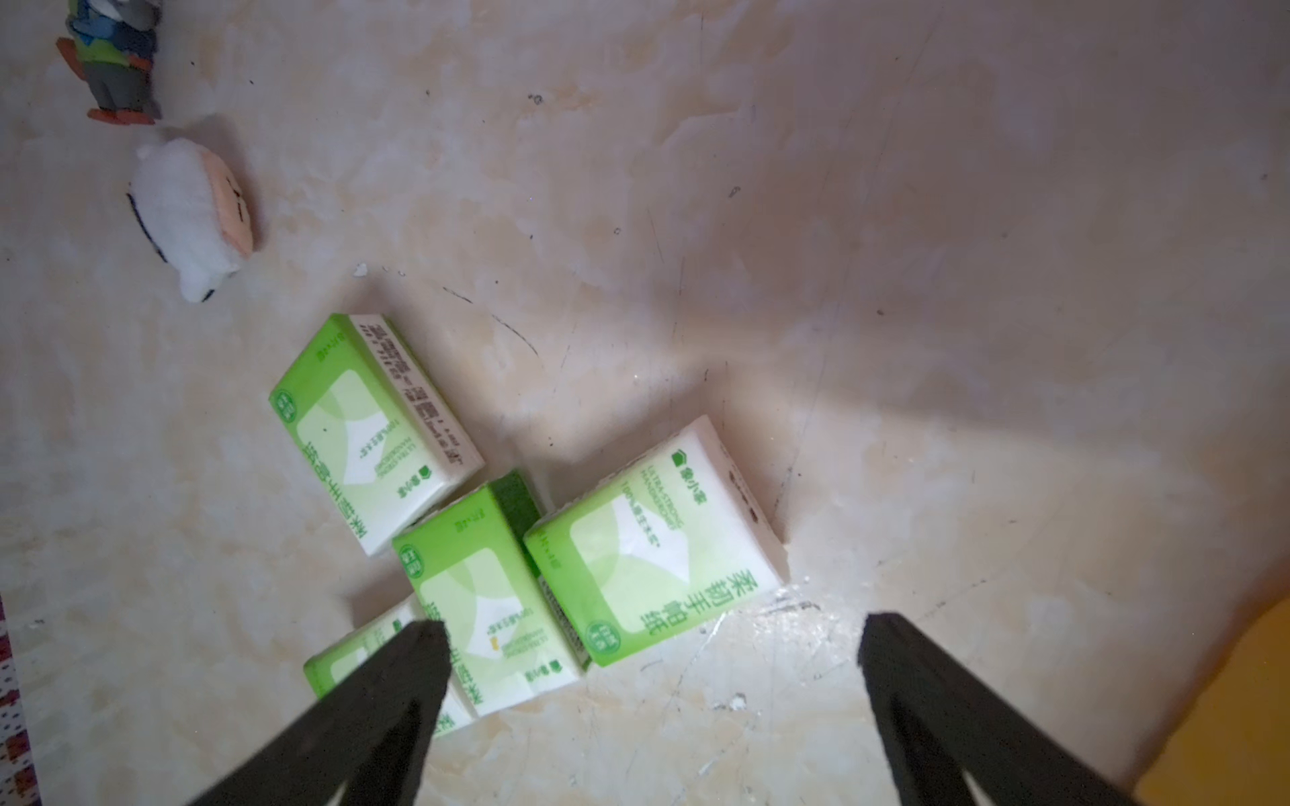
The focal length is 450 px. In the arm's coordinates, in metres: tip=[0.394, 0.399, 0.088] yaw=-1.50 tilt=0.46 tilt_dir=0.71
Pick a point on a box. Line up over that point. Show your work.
Box: at (656, 551)
Where the gripper would land: (688, 560)
Error right in the picture: about -0.010 m
Error up in the picture: about 0.001 m
Picture right, in the arm's axes = (cos(yaw), sin(yaw)) = (cos(-1.50), sin(-1.50)) = (0.071, -0.997)
Picture up, in the arm's axes = (-sin(yaw), cos(yaw)) = (0.997, 0.071)
Move = error right * picture right + error up * picture up = -0.010 * (0.071, -0.997) + 0.001 * (0.997, 0.071) = (0.000, 0.010) m
Target = tip + move = (0.394, 0.399) + (0.000, 0.010) = (0.394, 0.409) m
Distance to move = sqrt(0.000^2 + 0.010^2) = 0.010 m
Lined up before moving (within 0.02 m)? 0.010 < 0.02, so yes
